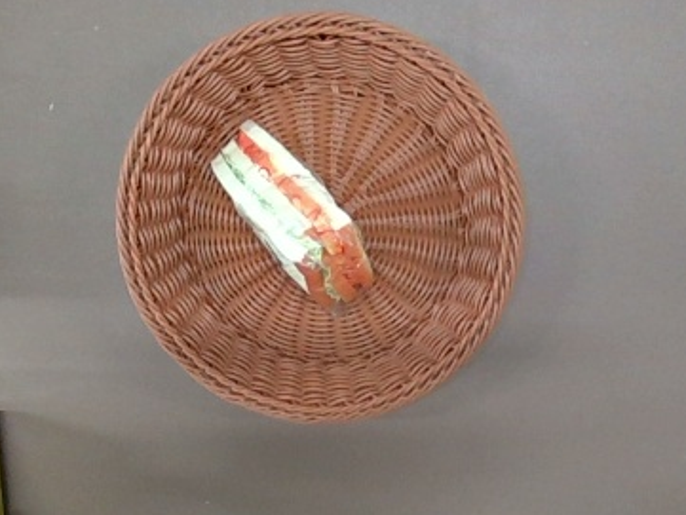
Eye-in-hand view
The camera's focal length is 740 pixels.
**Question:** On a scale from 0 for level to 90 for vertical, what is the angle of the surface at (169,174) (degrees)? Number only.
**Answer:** 60

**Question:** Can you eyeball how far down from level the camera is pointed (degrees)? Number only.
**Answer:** 83

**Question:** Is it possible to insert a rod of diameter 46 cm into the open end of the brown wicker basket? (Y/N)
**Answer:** N.

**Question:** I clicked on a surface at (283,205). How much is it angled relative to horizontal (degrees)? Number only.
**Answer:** 48

